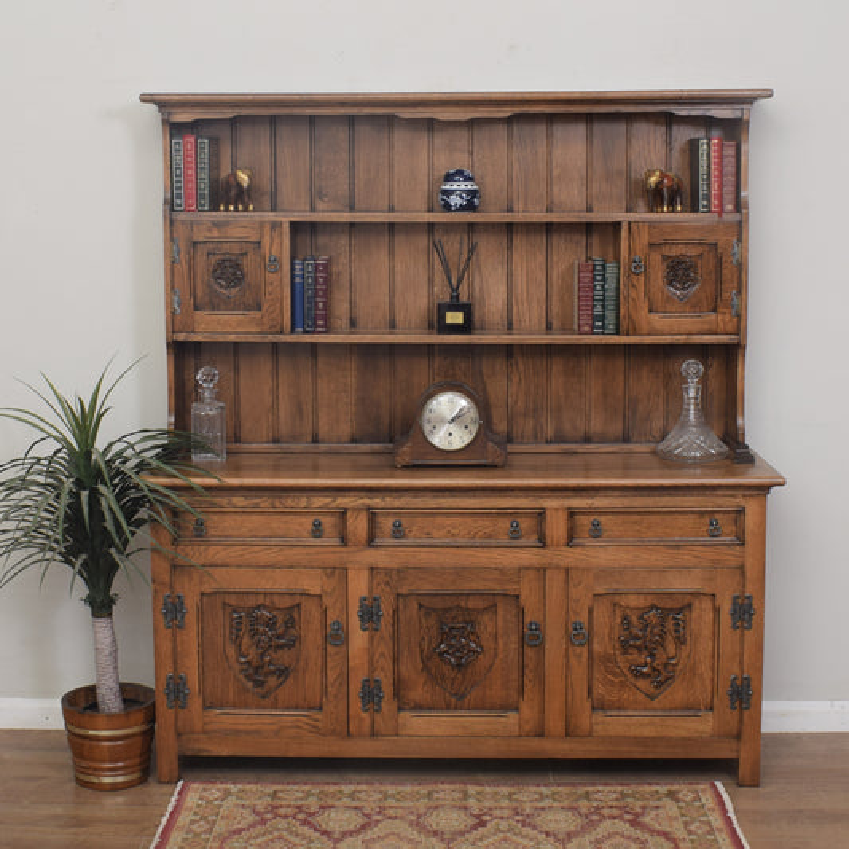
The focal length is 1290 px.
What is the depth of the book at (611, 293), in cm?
384.8
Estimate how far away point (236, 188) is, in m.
3.87
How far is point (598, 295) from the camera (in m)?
3.85
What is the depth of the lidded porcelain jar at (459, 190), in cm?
385.4
